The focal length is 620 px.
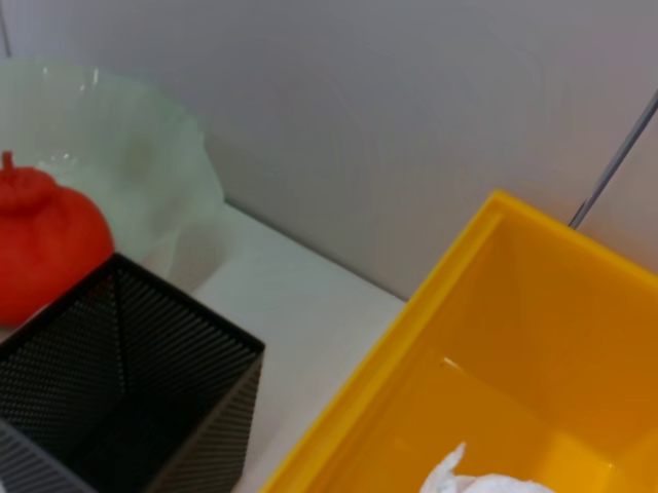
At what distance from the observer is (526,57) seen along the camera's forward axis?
28.0cm

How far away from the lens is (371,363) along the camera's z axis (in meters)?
0.215

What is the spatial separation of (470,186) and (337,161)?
3.23 inches

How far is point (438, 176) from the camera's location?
0.339 metres

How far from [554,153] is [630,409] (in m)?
0.137

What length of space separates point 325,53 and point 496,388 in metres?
0.210

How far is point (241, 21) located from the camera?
1.129 ft

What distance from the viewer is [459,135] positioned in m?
0.319

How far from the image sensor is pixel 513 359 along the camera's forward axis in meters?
0.341

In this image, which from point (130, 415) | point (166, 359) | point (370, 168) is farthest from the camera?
point (370, 168)

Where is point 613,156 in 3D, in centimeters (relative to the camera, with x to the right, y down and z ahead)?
(12.5, -4.1, 28.4)

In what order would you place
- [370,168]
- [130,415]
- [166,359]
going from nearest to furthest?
[166,359] → [130,415] → [370,168]

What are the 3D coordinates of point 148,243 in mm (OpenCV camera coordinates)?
(-113, -2, 376)

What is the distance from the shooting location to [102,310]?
25.0cm

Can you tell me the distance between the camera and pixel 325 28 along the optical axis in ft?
1.053

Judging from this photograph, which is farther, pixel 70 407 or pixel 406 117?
pixel 406 117

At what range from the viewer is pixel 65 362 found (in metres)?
0.247

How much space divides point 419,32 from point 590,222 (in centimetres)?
12.5

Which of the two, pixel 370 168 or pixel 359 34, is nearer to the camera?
pixel 359 34

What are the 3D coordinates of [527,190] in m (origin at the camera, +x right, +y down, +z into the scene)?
(0.097, -0.029, 0.317)

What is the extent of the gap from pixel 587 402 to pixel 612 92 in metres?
0.161

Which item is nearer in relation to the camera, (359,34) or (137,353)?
(137,353)

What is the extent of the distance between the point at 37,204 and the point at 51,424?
0.360 feet
